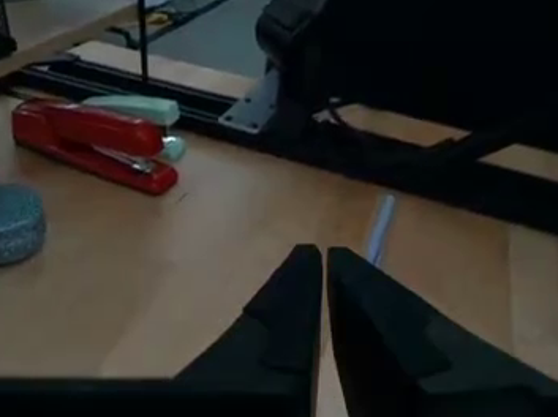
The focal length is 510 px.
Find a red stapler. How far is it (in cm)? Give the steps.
Pixel: (106, 142)
Edge pixels: (86, 170), (106, 111)
Apparent span = √((106 - 86)² + (170 - 111)²) = 62 px
True span ≈ 6.3 cm
Depth = focal length × true span / apparent span = 510 × 6.3 / 62 = 51.8 cm
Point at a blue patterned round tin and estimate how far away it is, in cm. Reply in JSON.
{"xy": [2, 214], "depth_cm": 38.7}
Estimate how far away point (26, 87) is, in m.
0.656
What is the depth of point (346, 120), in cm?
67.5
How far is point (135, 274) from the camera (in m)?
0.407
